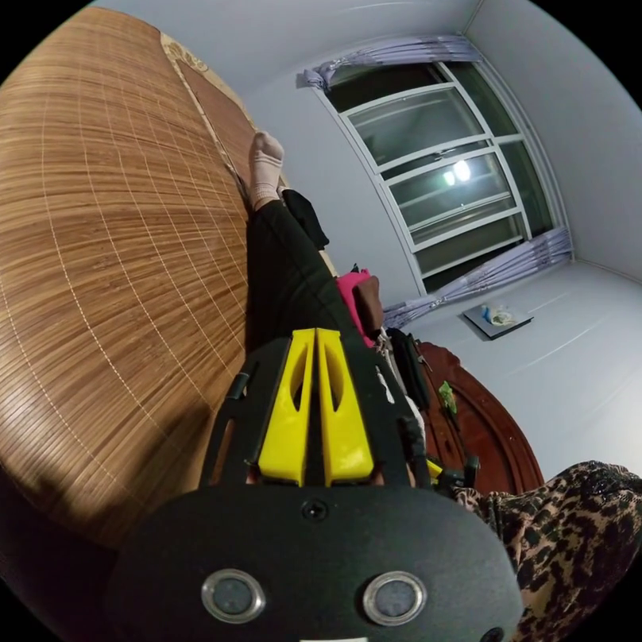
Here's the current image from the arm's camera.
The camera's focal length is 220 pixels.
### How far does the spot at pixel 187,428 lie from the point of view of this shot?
19.3 centimetres.

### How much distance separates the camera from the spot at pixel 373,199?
192.0 centimetres.

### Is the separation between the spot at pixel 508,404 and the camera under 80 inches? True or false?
True.

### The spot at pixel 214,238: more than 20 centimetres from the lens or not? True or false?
True.

